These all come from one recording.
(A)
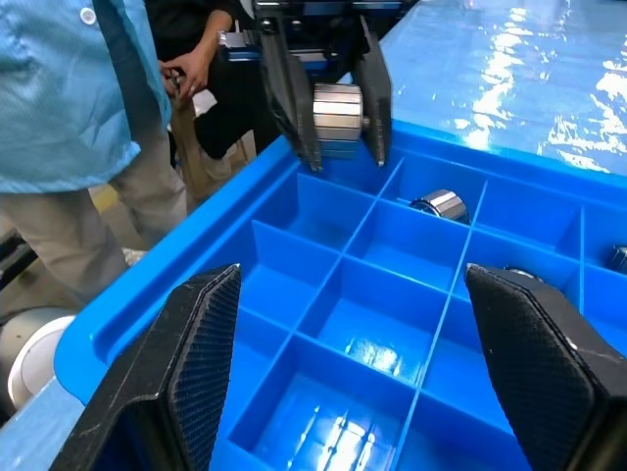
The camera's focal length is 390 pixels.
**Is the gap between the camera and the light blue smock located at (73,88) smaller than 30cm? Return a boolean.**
false

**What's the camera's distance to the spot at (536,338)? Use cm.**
7.1cm

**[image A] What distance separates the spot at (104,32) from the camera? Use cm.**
56.6cm

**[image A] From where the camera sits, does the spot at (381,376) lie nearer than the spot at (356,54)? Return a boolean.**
true

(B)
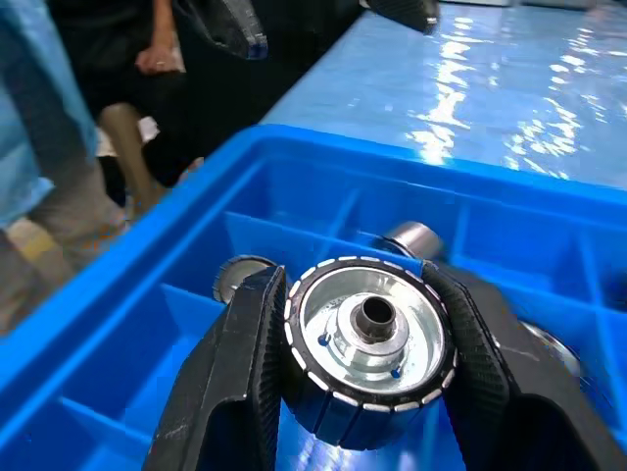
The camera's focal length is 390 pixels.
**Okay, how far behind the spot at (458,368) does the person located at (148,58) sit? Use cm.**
83.3cm

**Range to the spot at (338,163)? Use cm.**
19.5cm

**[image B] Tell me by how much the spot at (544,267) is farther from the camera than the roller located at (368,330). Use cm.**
11.1cm

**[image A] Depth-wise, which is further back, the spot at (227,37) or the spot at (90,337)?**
the spot at (227,37)

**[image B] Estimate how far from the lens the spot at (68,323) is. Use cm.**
12.0cm

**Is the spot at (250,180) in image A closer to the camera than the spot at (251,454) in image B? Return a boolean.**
false

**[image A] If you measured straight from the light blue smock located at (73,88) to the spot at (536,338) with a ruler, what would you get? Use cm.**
63.6cm

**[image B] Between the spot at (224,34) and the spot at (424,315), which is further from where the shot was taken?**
the spot at (224,34)

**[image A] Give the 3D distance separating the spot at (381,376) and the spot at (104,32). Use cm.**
63.6cm

